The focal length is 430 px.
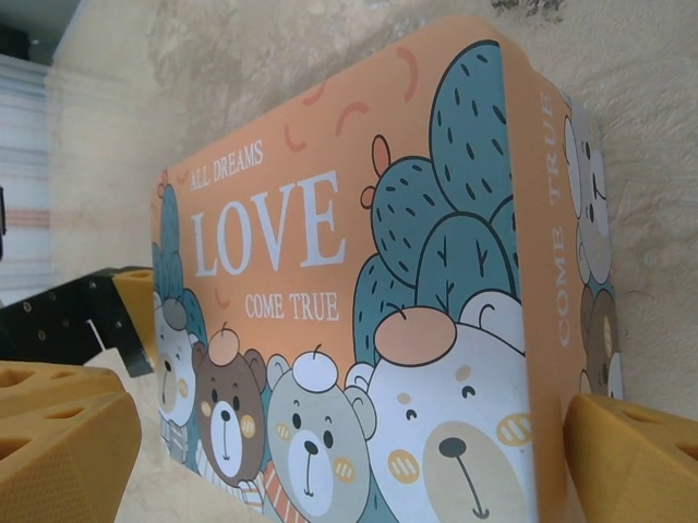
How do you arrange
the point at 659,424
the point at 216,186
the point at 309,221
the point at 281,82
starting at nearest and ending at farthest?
the point at 659,424 < the point at 309,221 < the point at 216,186 < the point at 281,82

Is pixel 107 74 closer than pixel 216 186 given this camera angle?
No

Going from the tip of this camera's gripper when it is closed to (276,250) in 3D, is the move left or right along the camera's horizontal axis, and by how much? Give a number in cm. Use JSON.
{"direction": "left", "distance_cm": 2.2}

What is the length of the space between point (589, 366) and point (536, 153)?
0.179ft

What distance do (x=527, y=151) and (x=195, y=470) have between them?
0.549 feet

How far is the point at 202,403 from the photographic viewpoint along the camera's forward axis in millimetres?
166

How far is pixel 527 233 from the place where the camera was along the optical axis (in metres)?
0.082

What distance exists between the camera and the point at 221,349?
15.3 centimetres

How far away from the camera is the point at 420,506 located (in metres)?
0.093

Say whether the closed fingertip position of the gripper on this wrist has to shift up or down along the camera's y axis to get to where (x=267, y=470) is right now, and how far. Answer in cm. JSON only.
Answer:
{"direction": "down", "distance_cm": 3.2}

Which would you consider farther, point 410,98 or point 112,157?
point 112,157

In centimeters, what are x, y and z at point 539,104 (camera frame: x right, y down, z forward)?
(4.2, -3.4, 9.3)

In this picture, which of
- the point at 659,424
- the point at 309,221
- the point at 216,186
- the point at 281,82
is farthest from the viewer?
the point at 281,82

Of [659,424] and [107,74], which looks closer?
[659,424]

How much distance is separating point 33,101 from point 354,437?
35.62 inches

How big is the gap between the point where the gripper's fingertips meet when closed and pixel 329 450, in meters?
0.025

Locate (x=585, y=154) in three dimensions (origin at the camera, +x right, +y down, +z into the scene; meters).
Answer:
(0.065, -0.029, 0.116)

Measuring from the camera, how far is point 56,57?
2.142 ft

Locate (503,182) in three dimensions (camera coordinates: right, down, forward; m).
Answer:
(0.029, -0.014, 0.080)

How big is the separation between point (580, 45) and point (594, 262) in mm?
72

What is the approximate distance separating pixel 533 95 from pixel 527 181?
0.021 meters

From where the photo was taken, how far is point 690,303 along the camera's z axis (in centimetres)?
11.7

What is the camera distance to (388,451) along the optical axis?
9.8 cm

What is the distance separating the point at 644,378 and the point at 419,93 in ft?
0.348

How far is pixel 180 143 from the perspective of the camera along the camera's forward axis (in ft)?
1.130

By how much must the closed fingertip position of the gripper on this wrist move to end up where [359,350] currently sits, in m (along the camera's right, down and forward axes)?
(0.002, -0.012, 0.010)

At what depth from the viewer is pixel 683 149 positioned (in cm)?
11.8
